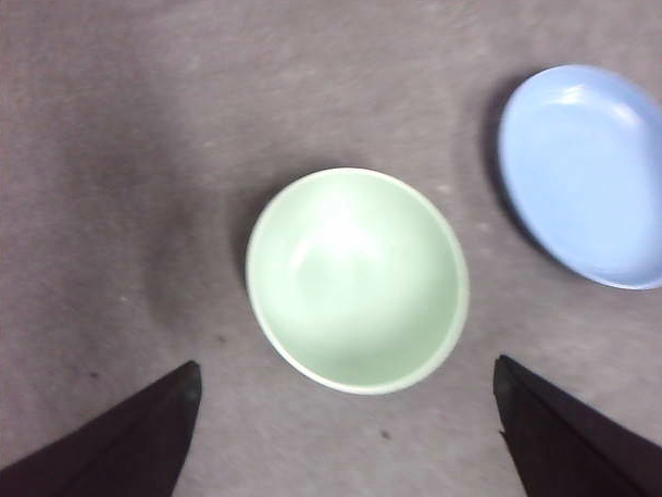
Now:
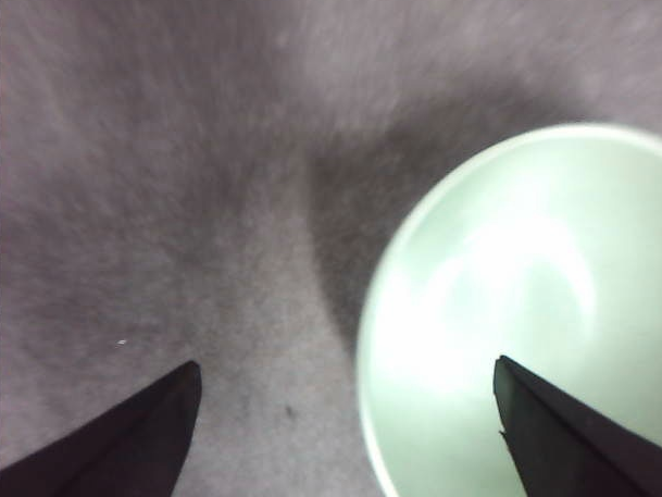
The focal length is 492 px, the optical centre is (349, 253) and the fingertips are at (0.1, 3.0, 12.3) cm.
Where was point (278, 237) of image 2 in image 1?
[211, 241]
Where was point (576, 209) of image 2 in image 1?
[365, 216]
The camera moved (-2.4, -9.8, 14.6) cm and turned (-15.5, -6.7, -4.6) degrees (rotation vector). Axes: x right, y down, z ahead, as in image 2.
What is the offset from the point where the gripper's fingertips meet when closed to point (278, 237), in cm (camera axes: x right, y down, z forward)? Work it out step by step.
Match in image 1: (211, 241)
Lens distortion: small
With the camera's turn undone = (211, 241) rotated by (15.5, 6.7, 4.6) degrees = (274, 96)
Disparity in y = 96 - 237 = -141 px
Pixels from centre = 96 - 253 = -157 px
Depth = (focal length * move down - pixels from centre * move ahead) / disparity = (492 * (-9.8) - (-157) * 14.6) / (-141) = (-4821.6 - (-2292.2)) / (-141) = -2529.4 / (-141) = 17.9 cm
Right of the camera = (x - centre x) * depth / focal length = (278 - 349) * 17.9 / 492 = -2.6 cm
Down from the camera = (y - centre y) * depth / focal length = (237 - 253) * 17.9 / 492 = -0.6 cm
Offset = (right, down, depth) - fingertips = (-2.6, -0.6, 17.9) - (0.1, 3.0, 12.3) = (-2.7, -3.6, 5.6) cm
If I closed now, would that point be between the fingertips? no
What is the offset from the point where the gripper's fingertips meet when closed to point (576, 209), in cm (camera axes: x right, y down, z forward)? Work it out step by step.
Match in image 1: (365, 216)
Lens distortion: small
With the camera's turn undone = (365, 216) rotated by (15.5, 6.7, 4.6) degrees = (435, 79)
Disparity in x = 435 - 576 = -141 px
Pixels from centre = 435 - 349 = 86 px
Depth = (focal length * move right - pixels from centre * move ahead) / disparity = (492 * (-2.4) - 86 * 14.6) / (-141) = (-1180.8 - 1255.6) / (-141) = -2436.4 / (-141) = 17.3 cm
Right of the camera = (x - centre x) * depth / focal length = (576 - 349) * 17.3 / 492 = 8.0 cm
Down from the camera = (y - centre y) * depth / focal length = (209 - 253) * 17.3 / 492 = -1.5 cm
Offset = (right, down, depth) - fingertips = (8.0, -1.5, 17.3) - (0.1, 3.0, 12.3) = (7.9, -4.5, 5.0) cm
If I closed now, would that point be between the fingertips? no
